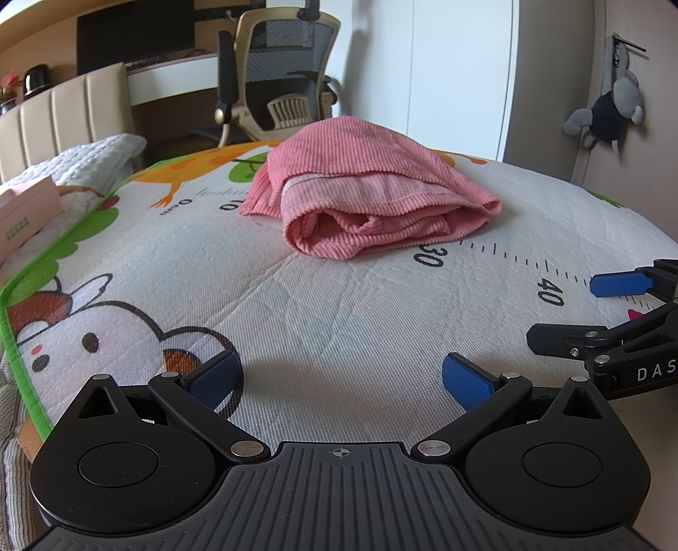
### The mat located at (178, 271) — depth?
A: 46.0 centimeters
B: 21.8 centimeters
B

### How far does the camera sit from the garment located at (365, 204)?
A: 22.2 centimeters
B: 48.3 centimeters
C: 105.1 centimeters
A

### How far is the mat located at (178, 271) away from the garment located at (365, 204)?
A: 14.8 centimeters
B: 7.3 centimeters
A

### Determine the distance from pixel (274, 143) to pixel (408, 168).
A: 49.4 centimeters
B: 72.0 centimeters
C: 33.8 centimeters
C

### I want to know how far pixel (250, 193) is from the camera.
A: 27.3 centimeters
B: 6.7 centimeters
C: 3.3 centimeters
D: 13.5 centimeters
A

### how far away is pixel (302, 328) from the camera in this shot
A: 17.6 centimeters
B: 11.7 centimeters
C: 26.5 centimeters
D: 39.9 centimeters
A

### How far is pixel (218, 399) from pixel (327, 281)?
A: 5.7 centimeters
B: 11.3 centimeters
B

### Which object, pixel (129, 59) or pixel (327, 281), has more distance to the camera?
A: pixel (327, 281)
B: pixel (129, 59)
B

